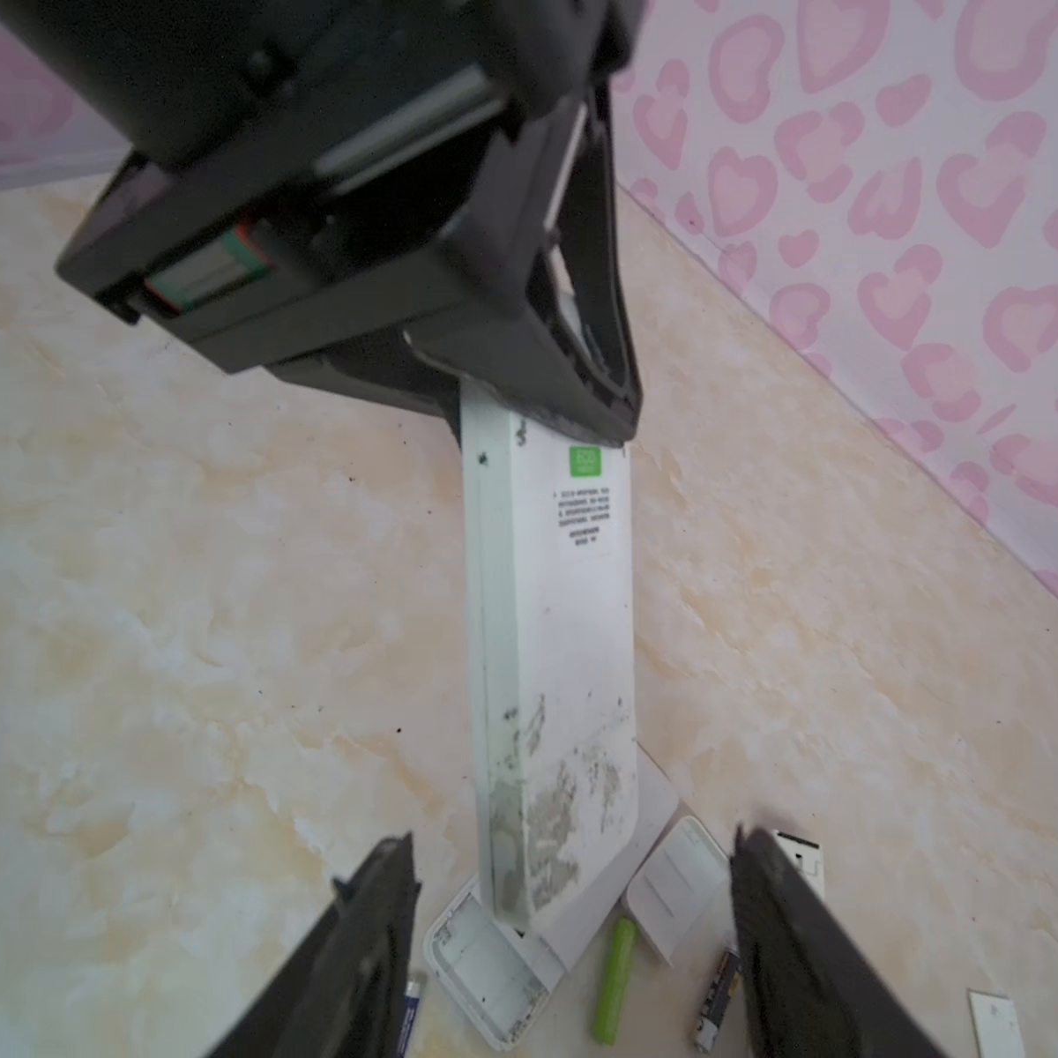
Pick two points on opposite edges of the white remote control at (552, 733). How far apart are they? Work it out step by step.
True size ≈ 10.6 cm
Edge pixels: (545, 427), (558, 925)
Apparent size = √((558 - 545)² + (925 - 427)²) = 498 px
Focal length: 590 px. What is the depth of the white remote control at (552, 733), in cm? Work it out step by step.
Depth = focal length · true size / apparent size = 590 · 10.6 / 498 = 12.6 cm
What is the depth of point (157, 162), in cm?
8.1
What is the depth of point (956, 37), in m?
0.429
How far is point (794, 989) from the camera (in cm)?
6.8
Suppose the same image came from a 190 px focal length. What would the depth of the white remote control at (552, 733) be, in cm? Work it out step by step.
Depth = focal length · true size / apparent size = 190 · 10.6 / 498 = 4.0 cm
